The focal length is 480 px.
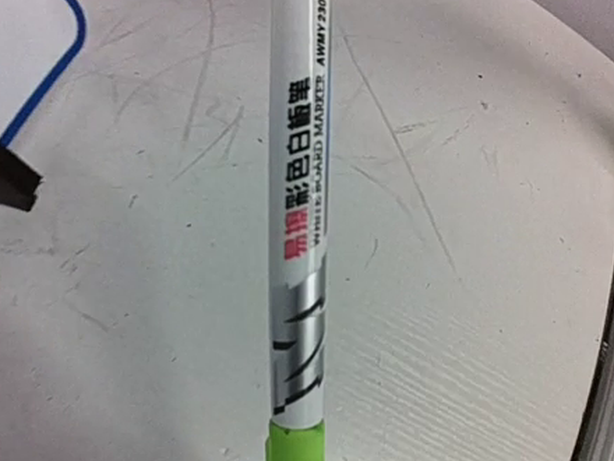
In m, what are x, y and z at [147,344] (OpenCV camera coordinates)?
(-0.065, 0.046, 0.182)

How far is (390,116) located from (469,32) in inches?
5.75

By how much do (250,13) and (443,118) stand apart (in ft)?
0.472

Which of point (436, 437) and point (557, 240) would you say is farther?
point (557, 240)

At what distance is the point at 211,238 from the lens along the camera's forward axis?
0.212 meters

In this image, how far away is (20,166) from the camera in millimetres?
179

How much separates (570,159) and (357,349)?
0.225 m

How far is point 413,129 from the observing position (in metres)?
0.277

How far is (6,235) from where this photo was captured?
0.615 ft

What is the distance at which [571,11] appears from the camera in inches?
16.97

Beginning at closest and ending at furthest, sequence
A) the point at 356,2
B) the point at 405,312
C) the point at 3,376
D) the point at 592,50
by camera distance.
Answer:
the point at 3,376, the point at 405,312, the point at 356,2, the point at 592,50

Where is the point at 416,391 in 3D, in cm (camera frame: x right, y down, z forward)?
(4.9, 7.2, 20.0)

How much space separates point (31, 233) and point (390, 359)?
17.2 cm

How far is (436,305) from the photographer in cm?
22.4

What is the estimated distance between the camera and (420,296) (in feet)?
0.733

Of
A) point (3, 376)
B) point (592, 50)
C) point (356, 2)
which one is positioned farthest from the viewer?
point (592, 50)

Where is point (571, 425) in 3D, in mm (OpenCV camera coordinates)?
(141, 101, 210)

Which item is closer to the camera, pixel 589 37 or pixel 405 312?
pixel 405 312

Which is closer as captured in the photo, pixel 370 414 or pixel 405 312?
pixel 370 414

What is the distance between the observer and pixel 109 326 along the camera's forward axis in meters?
0.182

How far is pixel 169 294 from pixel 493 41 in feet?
1.069

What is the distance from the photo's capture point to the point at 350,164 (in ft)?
0.826

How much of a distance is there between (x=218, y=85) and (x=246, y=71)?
0.069 ft
